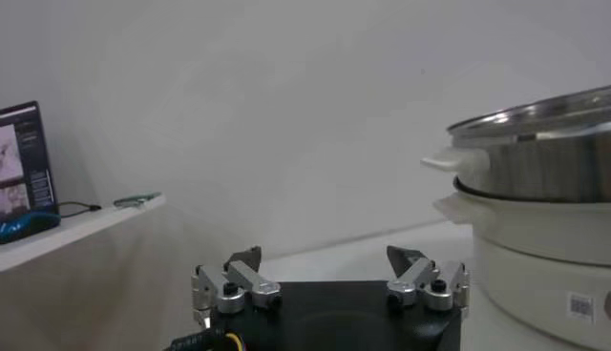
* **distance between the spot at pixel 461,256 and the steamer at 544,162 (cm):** 30
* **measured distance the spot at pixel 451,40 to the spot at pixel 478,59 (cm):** 7
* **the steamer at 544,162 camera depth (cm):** 27
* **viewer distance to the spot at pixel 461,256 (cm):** 52
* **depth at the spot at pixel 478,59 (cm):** 63
